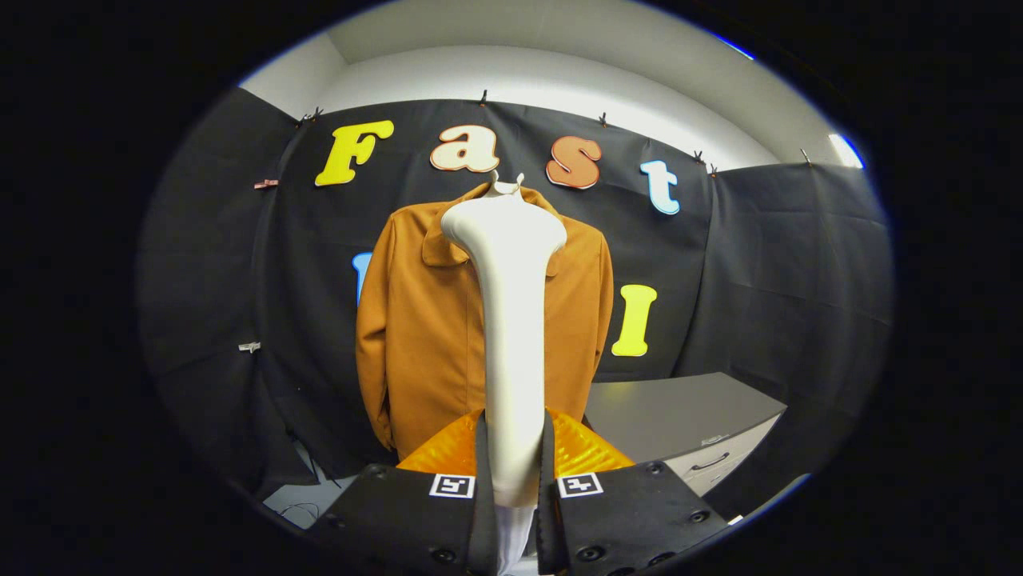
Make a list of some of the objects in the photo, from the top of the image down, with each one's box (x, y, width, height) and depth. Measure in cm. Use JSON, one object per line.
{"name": "yellow letter", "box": [315, 120, 79, 66], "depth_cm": 64.0}
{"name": "yellow letter", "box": [430, 125, 70, 48], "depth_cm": 73.5}
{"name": "blue letter", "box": [640, 160, 40, 54], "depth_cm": 84.2}
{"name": "brown jacket", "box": [356, 183, 257, 277], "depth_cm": 38.7}
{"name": "yellow letter", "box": [611, 285, 46, 72], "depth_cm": 90.8}
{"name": "grey drawer cabinet", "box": [586, 373, 200, 123], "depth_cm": 34.2}

